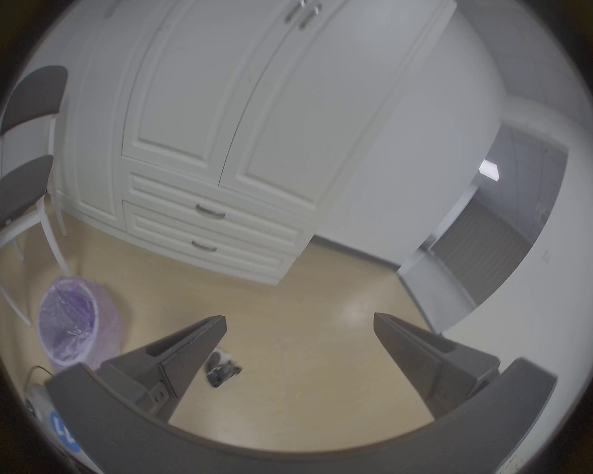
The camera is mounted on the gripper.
sensor-to-point at (212, 146) distance	40.6 centimetres
sensor-to-point at (299, 173) distance	49.7 centimetres
sensor-to-point at (329, 121) distance	40.3 centimetres
